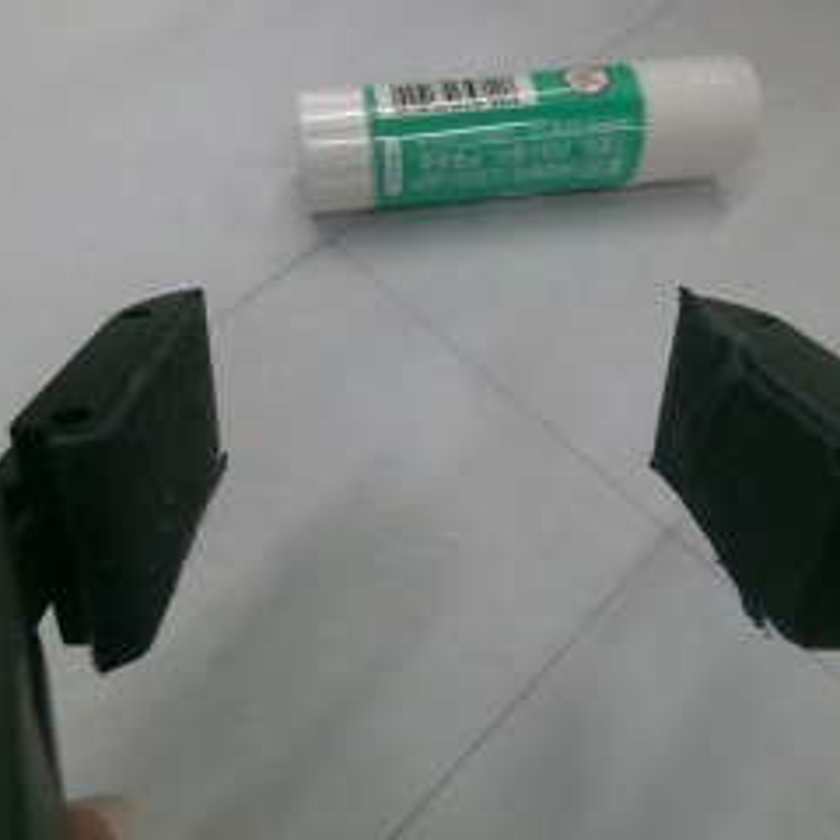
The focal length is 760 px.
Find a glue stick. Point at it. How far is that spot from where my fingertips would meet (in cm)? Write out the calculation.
Where the fingertips would meet: at (422, 387), depth ≈ 10.8 cm
Glue stick: at (474, 138), depth ≈ 15.3 cm
Ahead = object depth - fingertip depth = 15.3 - 10.8 = 4.5 cm
Right of the fingertips ≈ 1.3 cm
Down from the fingertips ≈ -5.2 cm
Total distance = √(ahead² + right² + down²) = √(4.5² + 1.3² + (-5.2)²) = 7.0 cm
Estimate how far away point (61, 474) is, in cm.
7.5
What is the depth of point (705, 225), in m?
0.170
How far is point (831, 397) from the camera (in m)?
0.075
